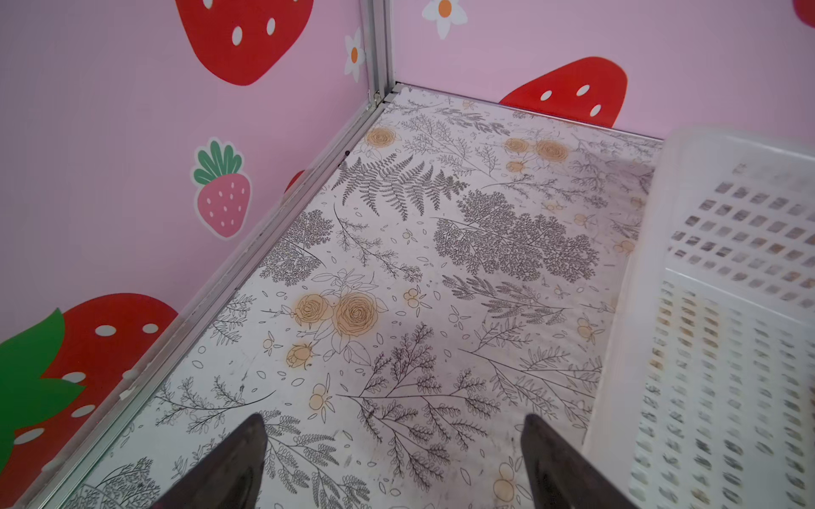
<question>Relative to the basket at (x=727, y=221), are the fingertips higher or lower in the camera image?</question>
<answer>lower</answer>
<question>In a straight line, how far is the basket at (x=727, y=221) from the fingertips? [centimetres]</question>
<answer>29.1cm</answer>
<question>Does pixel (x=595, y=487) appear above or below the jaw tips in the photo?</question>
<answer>below</answer>
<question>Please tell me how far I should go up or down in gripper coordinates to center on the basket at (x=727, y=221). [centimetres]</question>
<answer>up 2.1cm</answer>
